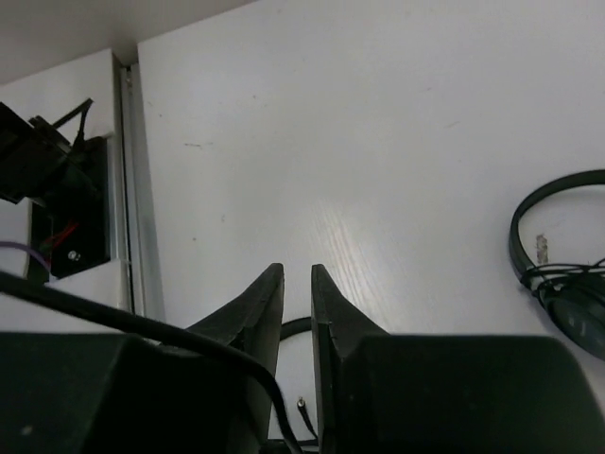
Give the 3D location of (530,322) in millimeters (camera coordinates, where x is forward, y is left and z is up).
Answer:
(330, -197, -88)

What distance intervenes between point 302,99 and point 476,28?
25.9cm

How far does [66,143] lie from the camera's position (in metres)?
0.40

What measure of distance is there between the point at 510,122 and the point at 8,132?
1.714 feet

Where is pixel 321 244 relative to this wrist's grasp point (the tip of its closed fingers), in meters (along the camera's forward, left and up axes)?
(0.248, -0.018, -0.002)

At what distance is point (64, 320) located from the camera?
404mm

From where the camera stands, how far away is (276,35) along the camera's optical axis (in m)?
0.56

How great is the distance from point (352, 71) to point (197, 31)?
28.1 cm

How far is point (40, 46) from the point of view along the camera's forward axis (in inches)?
22.80

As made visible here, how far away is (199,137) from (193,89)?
0.313ft

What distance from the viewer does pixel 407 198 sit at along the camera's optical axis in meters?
0.41

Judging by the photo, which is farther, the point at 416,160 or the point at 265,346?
the point at 416,160

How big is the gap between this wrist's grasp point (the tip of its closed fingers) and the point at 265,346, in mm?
57

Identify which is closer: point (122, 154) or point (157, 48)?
point (122, 154)

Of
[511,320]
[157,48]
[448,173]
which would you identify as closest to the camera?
[511,320]

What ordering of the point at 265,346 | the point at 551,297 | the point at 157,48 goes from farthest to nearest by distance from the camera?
the point at 157,48
the point at 551,297
the point at 265,346

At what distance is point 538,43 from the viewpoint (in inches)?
18.63

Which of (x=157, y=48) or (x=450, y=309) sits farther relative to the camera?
(x=157, y=48)

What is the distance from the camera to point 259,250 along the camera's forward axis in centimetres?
40.6

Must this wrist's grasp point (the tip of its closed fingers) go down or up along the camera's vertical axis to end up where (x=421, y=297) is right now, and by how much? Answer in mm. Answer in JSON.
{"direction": "down", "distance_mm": 51}

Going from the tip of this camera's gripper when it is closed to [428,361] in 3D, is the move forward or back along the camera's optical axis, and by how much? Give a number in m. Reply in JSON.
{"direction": "back", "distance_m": 0.117}

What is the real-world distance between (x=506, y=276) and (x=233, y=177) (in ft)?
1.05

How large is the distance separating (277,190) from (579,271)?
304mm

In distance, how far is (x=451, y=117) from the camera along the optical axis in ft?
1.46

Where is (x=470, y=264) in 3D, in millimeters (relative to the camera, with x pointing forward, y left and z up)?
(362, -156, -39)

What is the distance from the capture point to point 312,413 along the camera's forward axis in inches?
12.68

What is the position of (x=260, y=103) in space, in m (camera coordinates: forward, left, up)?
(0.505, 0.069, 0.164)
